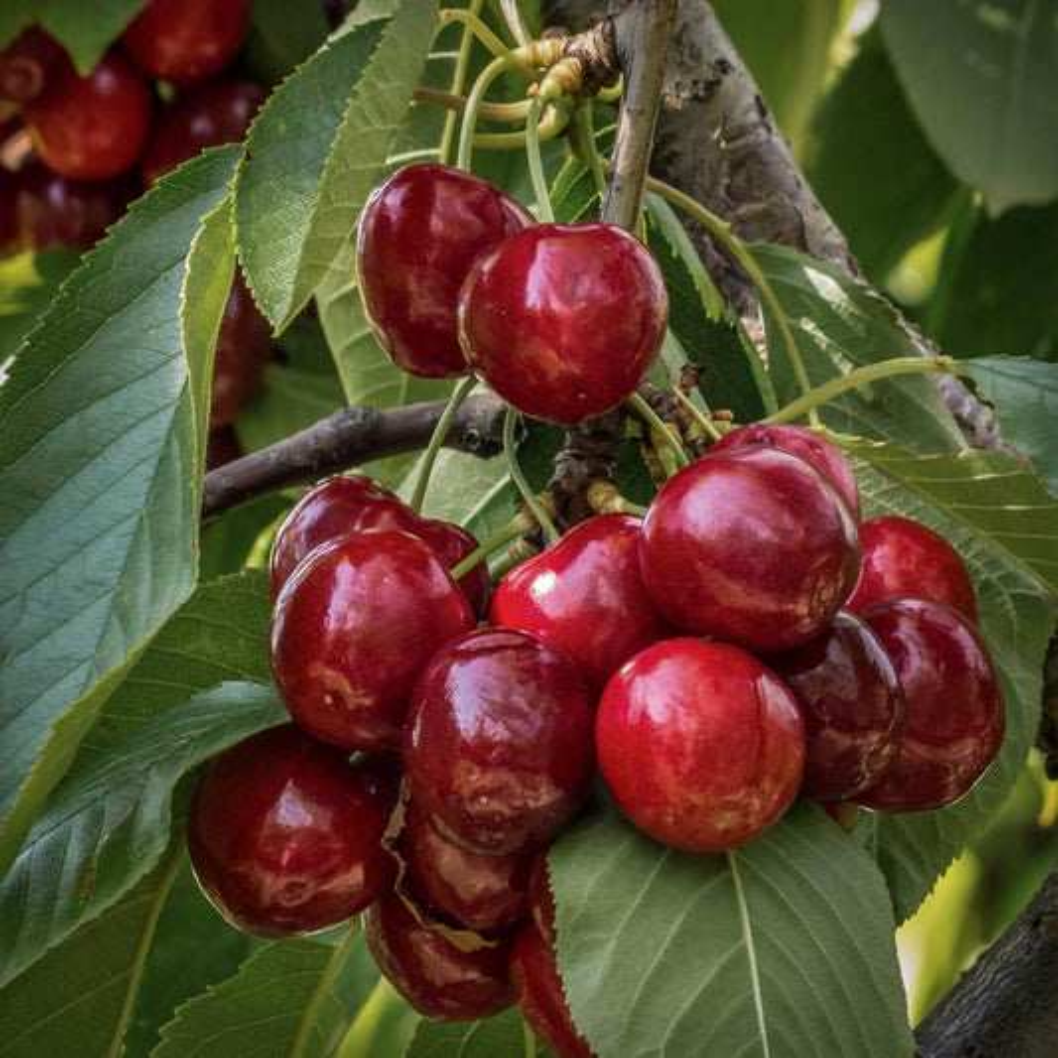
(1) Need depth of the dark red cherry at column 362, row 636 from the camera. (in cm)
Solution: The camera is 25.9 cm from the dark red cherry at column 362, row 636.
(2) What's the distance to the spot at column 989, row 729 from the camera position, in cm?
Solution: About 27.3 cm from the camera.
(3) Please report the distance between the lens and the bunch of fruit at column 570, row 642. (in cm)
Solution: 26.1 cm.
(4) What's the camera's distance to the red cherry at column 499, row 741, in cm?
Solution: 24.9 cm, roughly.
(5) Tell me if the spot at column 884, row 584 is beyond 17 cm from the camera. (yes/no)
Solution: Yes.
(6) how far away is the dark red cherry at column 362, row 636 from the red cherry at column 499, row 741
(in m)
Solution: I'd say 0.020 m.
